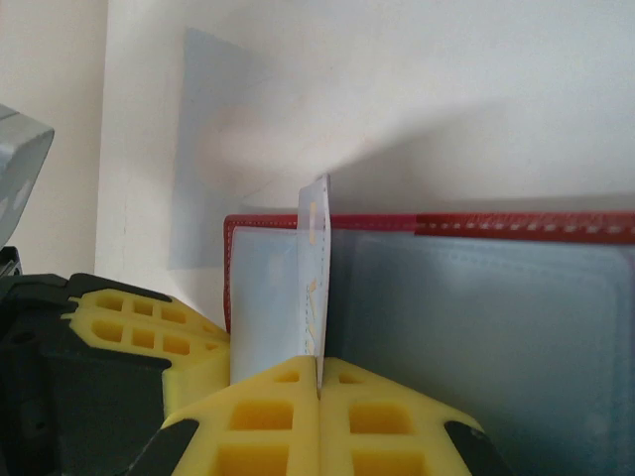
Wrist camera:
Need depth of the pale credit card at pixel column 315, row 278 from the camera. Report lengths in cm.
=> 10.3
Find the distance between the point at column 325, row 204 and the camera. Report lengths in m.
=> 0.099
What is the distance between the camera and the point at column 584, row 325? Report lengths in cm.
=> 6.4
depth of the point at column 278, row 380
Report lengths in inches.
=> 3.1
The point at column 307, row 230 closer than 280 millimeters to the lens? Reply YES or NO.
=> YES
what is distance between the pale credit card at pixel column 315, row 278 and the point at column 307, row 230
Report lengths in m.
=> 0.017
